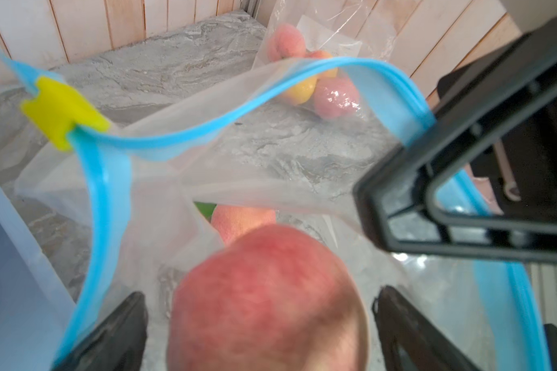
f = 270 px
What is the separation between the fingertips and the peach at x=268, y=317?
1.3 cm.
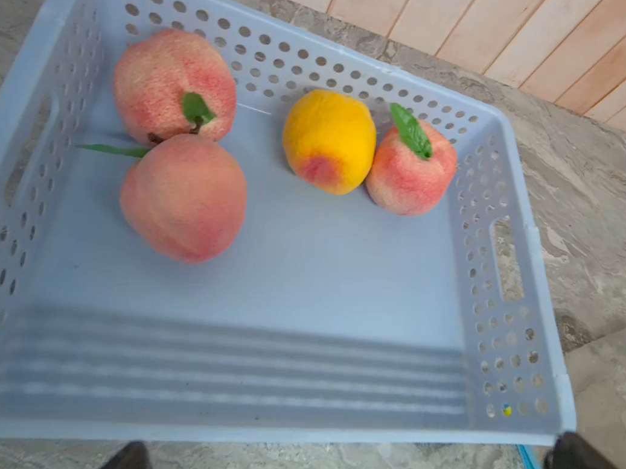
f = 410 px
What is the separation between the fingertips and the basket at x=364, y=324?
21.7 cm.
